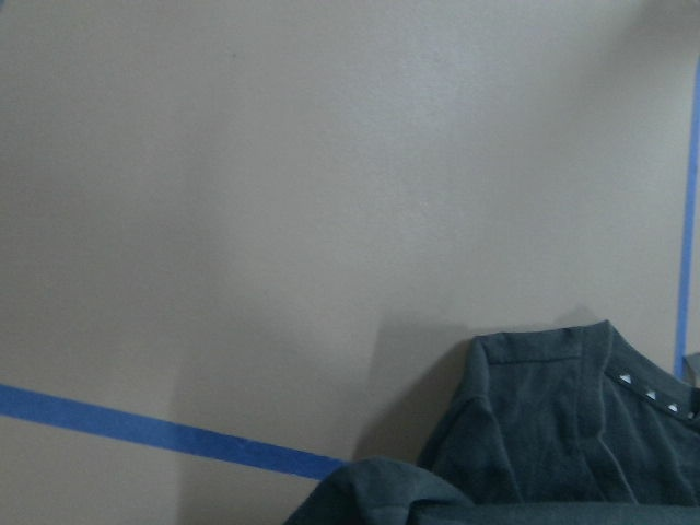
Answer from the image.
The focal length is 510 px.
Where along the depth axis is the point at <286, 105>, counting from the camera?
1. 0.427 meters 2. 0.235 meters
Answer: 2
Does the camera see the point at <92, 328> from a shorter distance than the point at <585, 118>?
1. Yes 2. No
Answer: 1
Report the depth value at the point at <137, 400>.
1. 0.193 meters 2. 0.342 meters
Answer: 1
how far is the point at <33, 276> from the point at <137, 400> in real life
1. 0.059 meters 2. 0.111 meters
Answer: 1
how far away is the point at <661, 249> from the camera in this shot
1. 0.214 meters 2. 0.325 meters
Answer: 2
